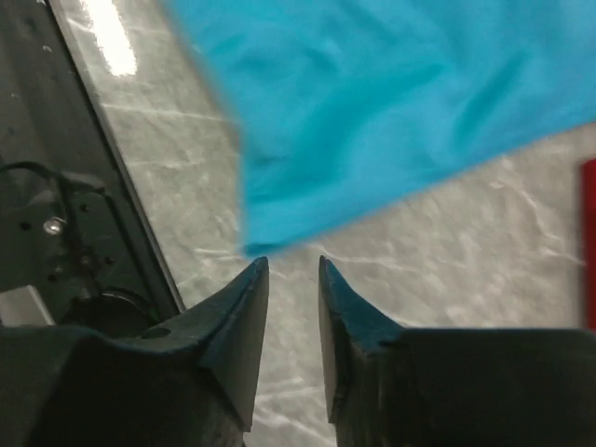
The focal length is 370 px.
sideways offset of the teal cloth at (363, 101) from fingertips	5 centimeters right
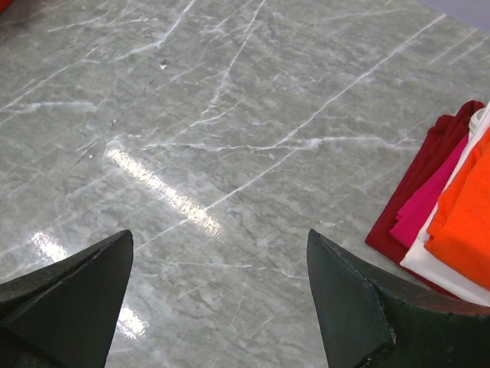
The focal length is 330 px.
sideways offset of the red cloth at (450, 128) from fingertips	26 centimeters right
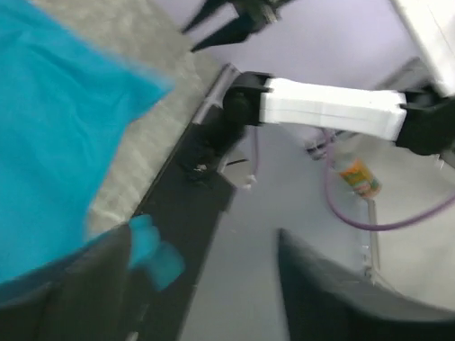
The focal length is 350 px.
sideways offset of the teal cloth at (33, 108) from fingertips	22 centimeters left
